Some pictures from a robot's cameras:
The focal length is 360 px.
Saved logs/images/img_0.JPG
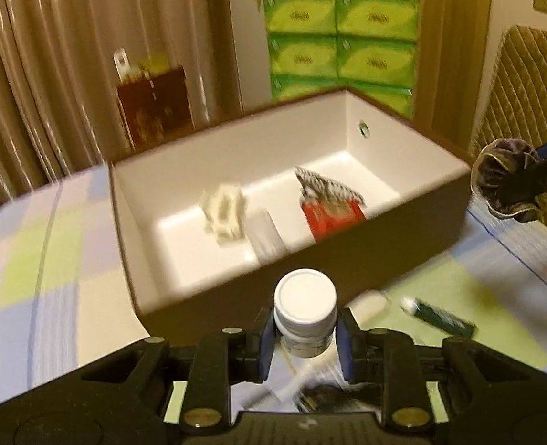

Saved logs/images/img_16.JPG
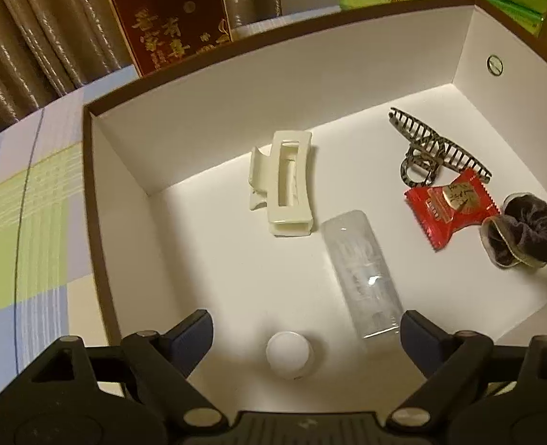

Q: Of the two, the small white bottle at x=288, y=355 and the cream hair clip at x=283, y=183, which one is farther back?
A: The cream hair clip
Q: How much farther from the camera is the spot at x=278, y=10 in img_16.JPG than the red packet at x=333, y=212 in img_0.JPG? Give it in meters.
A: 0.71 m
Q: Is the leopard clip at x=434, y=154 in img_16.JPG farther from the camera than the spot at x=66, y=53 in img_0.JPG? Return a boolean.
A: False
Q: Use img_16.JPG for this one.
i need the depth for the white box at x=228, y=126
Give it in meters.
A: ~0.26 m
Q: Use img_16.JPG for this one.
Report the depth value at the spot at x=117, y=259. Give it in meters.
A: ~0.17 m
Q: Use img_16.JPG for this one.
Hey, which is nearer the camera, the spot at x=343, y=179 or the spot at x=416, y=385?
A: The spot at x=416, y=385
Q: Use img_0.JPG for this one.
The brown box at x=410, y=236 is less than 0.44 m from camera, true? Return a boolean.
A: True
